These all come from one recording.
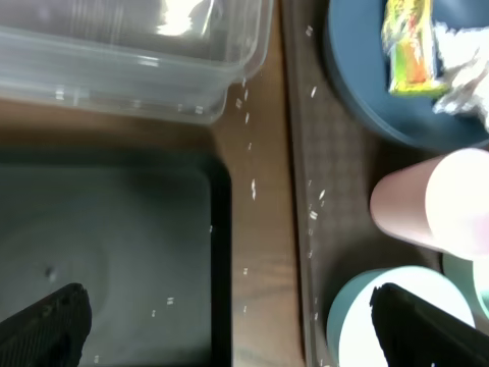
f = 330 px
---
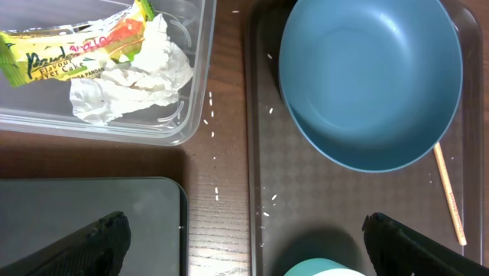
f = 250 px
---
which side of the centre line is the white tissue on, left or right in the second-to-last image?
right
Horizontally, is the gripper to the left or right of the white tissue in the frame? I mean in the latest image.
right
